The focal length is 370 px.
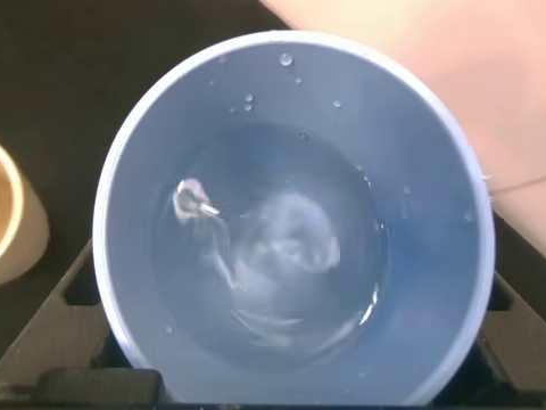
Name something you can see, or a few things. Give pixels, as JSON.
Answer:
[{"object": "water", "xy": [276, 256]}]

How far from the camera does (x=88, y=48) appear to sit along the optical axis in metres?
0.291

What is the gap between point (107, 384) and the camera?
60 mm

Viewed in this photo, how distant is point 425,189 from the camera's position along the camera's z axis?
0.094 metres

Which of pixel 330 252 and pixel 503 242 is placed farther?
pixel 503 242

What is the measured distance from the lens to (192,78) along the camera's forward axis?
0.261ft

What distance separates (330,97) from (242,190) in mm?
42

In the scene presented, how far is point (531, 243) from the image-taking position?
0.376 m

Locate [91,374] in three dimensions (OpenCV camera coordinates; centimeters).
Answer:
(-3.2, 3.0, 6.2)

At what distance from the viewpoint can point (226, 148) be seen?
110 millimetres

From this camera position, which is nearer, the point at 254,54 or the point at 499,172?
the point at 254,54

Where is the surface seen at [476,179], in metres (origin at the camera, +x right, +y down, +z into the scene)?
(0.042, -0.005, 0.079)

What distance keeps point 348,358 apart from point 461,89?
296 mm

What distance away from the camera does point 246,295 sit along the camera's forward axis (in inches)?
4.73

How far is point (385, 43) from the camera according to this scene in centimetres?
32.8

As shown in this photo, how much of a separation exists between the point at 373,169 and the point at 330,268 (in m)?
0.035

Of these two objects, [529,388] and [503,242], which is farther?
[503,242]

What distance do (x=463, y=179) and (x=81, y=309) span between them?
86 mm
